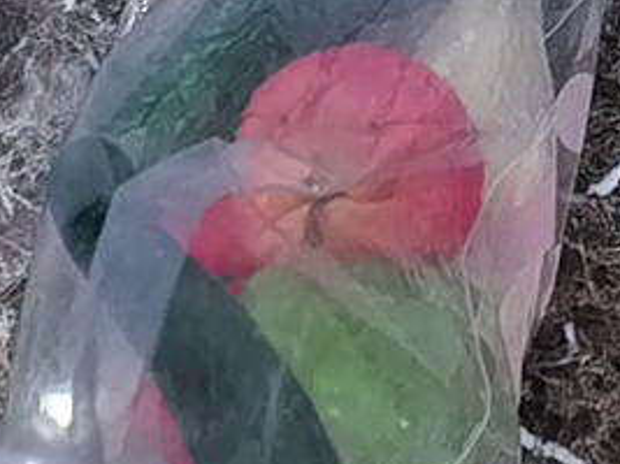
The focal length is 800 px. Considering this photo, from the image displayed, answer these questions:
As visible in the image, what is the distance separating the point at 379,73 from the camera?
7.85 inches

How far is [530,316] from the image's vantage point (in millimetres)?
268

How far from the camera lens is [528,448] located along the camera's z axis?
0.271 meters

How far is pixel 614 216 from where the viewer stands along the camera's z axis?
0.902 feet

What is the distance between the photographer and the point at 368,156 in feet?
0.637
